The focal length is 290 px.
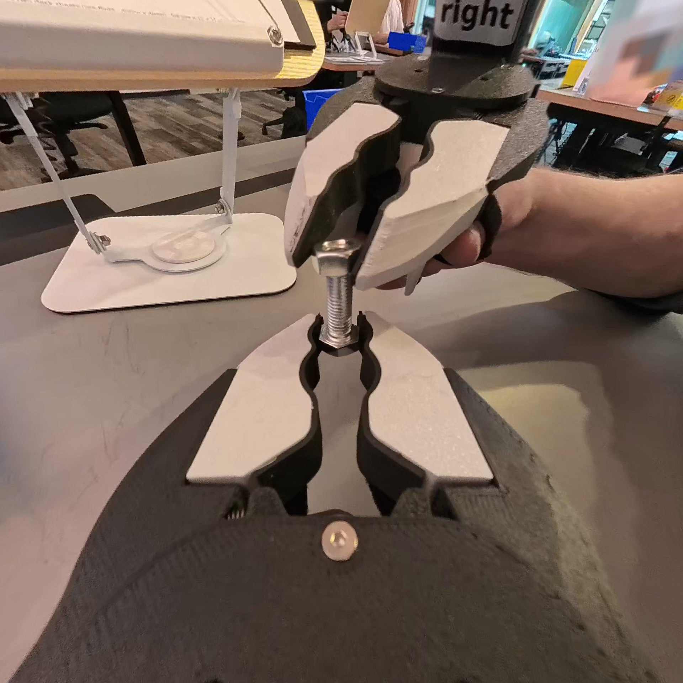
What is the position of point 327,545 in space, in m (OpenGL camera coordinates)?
(-0.003, -0.036, -0.050)

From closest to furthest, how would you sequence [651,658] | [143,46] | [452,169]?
[452,169]
[651,658]
[143,46]

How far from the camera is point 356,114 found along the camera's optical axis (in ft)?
0.411

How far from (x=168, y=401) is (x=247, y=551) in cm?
19.0

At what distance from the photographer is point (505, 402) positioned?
0.757 ft

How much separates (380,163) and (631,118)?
1.727 metres

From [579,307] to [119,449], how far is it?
0.444m

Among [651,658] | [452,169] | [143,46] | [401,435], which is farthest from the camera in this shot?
[143,46]

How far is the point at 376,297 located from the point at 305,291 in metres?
0.075

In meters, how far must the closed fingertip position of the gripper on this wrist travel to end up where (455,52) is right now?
0.149

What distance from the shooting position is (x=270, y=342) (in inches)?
4.16

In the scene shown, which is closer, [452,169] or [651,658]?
[452,169]

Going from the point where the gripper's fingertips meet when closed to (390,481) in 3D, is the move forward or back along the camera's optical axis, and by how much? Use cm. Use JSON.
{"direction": "back", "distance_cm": 7.3}

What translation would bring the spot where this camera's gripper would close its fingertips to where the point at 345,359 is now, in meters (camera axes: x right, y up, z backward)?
(0.004, -0.026, -0.102)

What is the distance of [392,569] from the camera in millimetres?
46

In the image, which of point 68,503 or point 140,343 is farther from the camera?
point 140,343

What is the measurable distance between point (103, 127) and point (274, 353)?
2143 mm

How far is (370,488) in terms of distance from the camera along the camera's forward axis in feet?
0.587

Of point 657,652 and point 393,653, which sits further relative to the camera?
point 657,652

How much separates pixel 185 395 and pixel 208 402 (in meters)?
0.151

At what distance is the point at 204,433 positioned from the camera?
0.235 feet

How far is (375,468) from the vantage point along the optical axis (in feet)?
0.233

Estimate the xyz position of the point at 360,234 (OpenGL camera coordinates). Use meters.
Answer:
(0.010, 0.056, -0.151)

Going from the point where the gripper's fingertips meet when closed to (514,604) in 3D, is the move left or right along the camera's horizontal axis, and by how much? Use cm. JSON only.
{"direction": "right", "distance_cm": 2.6}

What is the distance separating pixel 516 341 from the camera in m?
0.277

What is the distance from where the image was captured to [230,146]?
0.284m

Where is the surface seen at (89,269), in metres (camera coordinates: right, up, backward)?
(-0.249, 0.071, -0.283)
